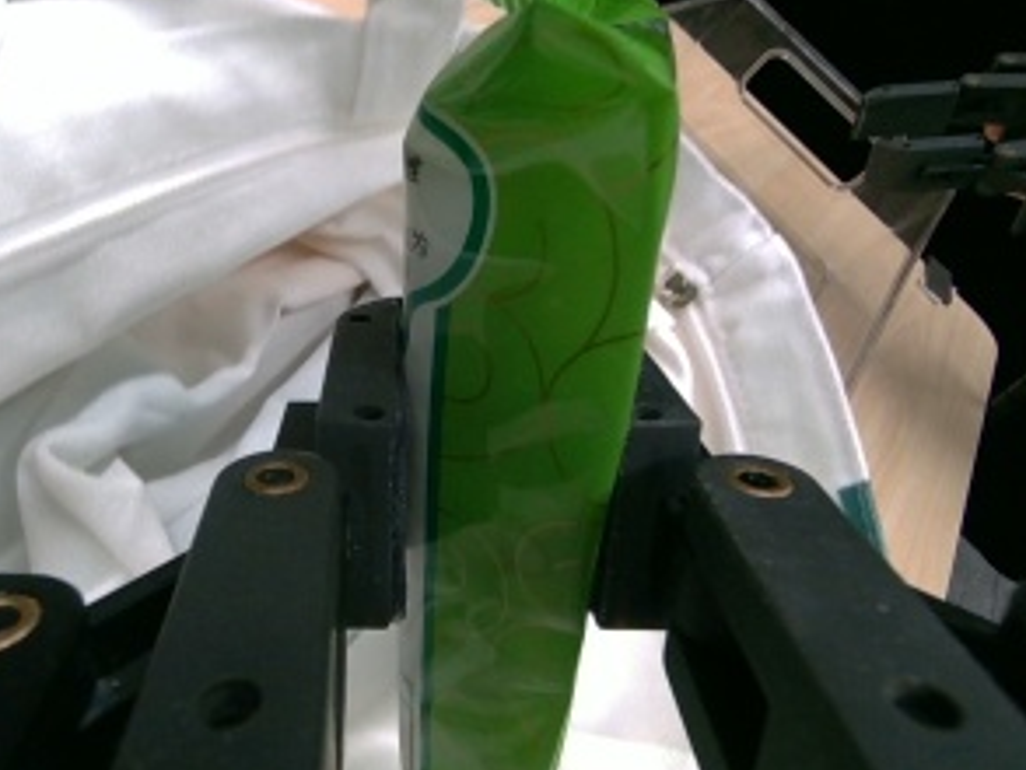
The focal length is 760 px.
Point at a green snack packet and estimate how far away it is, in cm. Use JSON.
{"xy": [541, 148], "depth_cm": 6.6}
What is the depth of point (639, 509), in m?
0.085
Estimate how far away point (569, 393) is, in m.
0.077
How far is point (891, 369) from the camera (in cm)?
42.1
